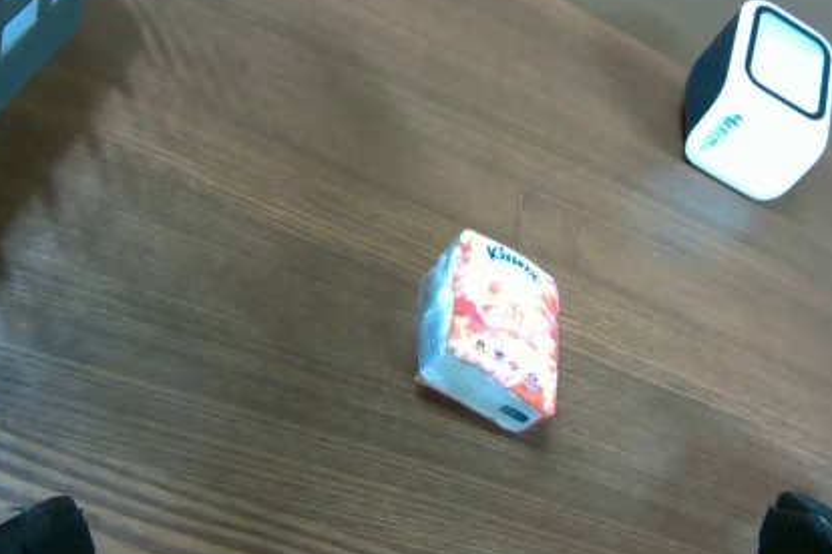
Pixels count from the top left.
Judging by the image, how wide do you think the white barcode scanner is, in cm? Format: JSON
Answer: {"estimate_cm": 11.4}
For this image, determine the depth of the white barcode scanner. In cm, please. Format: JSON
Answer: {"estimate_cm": 45.0}
